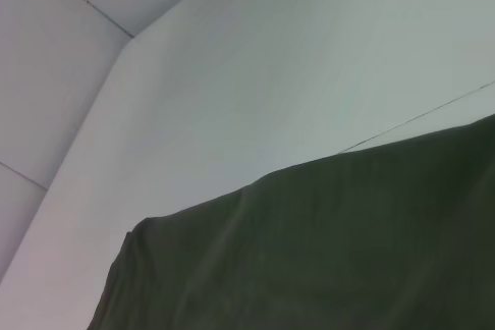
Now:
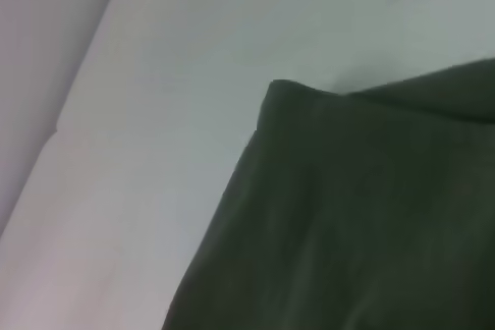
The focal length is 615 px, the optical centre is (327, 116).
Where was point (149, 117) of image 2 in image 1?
[66, 297]
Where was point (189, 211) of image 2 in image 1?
out of view
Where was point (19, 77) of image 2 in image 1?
out of view
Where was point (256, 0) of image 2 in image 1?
[156, 195]
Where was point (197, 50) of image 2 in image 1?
[109, 237]
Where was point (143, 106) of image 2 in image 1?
[62, 287]
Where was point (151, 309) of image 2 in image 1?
out of view
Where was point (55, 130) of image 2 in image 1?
out of view
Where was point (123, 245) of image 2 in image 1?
out of view
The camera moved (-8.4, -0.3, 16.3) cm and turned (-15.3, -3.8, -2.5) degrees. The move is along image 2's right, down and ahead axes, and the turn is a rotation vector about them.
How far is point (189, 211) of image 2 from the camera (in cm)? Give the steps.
Match in image 1: out of view, so can't triangulate
Depth by eye ≈ 46.8 cm
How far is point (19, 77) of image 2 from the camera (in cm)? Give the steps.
Match in image 1: out of view, so can't triangulate
Depth by eye ≈ 82.3 cm
